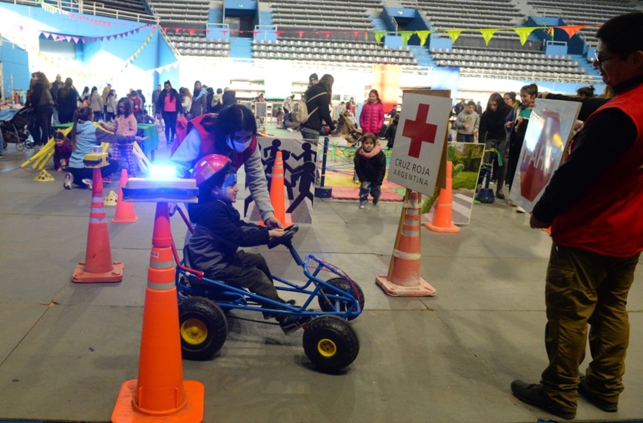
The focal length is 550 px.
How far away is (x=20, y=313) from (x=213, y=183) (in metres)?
1.79

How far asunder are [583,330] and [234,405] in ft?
6.30

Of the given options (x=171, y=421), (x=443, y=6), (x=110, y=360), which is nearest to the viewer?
(x=171, y=421)

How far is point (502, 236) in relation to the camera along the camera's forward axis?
7254 mm

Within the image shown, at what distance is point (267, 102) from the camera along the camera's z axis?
2650 centimetres

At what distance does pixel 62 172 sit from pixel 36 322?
7.46 m

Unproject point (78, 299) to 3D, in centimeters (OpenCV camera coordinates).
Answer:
(-188, 68, 427)

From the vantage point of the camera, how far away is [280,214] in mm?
6773

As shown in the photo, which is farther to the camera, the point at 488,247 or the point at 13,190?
the point at 13,190

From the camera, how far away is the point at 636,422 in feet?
9.87

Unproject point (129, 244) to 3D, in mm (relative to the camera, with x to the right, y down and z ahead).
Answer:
(-2034, 352, 5840)

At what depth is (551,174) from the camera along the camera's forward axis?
10.8 feet

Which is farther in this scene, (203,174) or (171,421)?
(203,174)

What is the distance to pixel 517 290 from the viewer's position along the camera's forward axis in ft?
17.0

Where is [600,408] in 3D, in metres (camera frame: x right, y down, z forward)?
(1.58, 1.12, 3.11)

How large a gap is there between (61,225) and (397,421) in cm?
509

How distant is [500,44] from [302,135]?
2908cm

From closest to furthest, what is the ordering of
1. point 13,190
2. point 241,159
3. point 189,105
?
1. point 241,159
2. point 13,190
3. point 189,105

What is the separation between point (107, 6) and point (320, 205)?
2571 centimetres

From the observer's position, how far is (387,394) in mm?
3152

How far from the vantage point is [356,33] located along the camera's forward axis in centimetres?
3269

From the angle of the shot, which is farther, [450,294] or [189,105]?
[189,105]

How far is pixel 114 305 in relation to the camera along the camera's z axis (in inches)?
165
